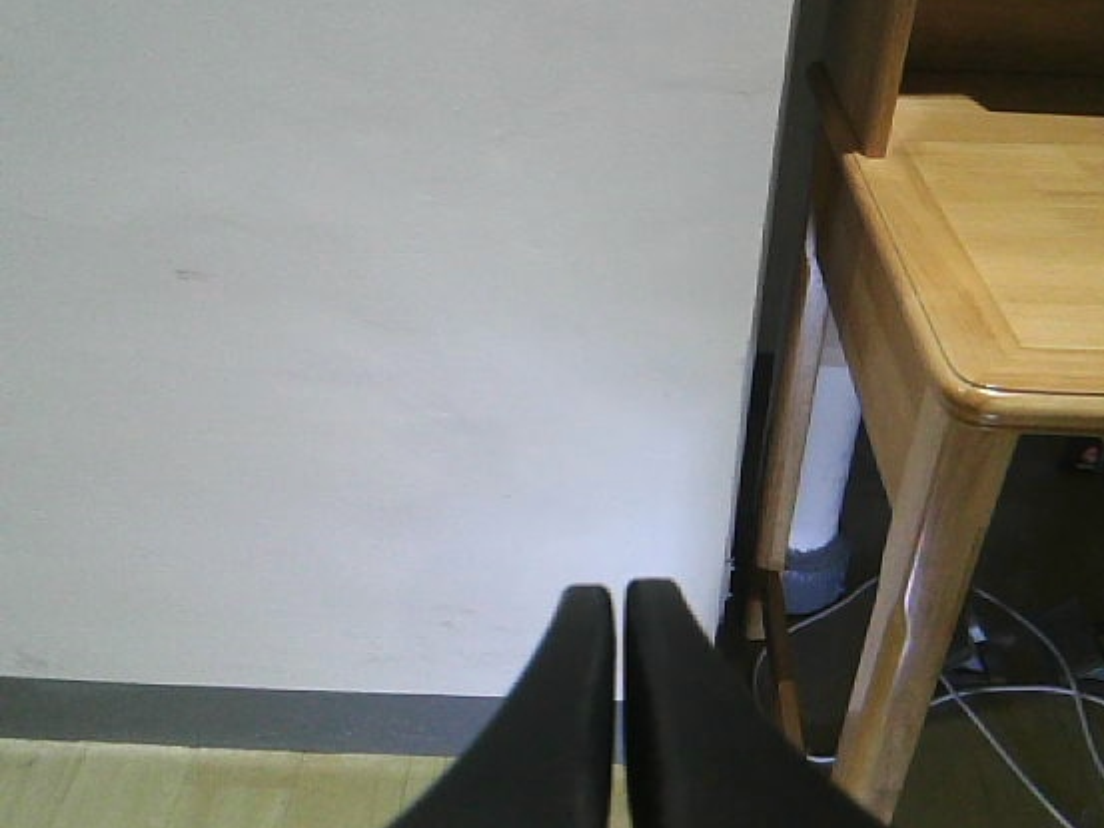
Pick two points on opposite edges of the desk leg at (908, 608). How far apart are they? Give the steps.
Real span ≈ 4.8 cm
Edges: (877, 599), (955, 624)
Apparent span = sqrt((955 - 877)^2 + (624 - 599)^2) = 82 px
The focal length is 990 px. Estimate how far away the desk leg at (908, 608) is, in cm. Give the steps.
Distance from the camera = focal length * real span / apparent span = 990 * 4.8 / 82 = 58.0 cm
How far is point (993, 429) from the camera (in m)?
0.49
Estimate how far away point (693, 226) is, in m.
0.75
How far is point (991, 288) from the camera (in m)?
0.56
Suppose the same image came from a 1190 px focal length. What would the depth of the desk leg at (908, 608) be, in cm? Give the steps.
Distance from the camera = focal length * real span / apparent span = 1190 * 4.8 / 82 = 69.7 cm
